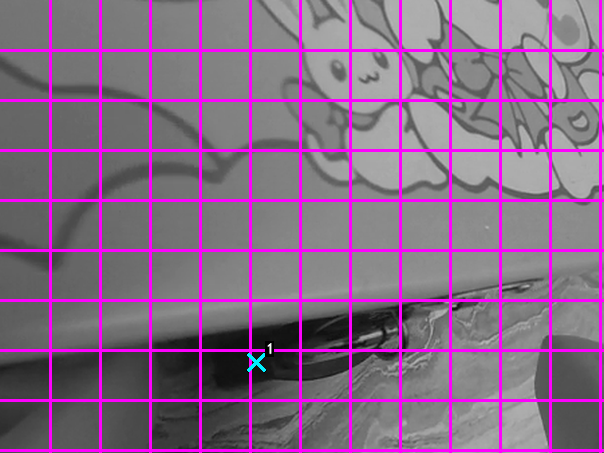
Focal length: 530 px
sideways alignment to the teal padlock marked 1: Left 18 millimetres.
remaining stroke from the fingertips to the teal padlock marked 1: 13 millimetres.
